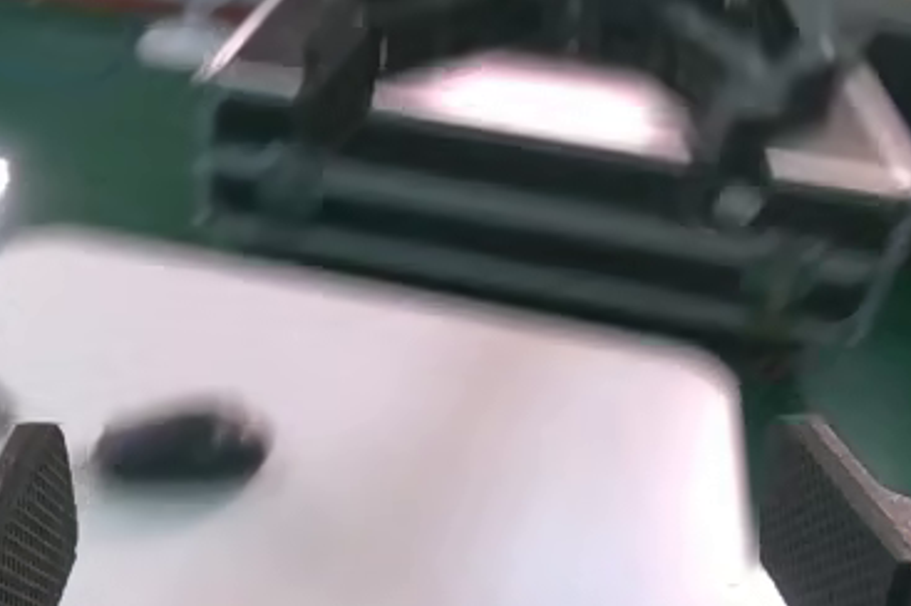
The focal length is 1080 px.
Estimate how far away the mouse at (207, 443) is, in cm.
66.3
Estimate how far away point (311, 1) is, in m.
2.29
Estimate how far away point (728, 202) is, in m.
1.84
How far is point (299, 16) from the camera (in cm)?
219.6
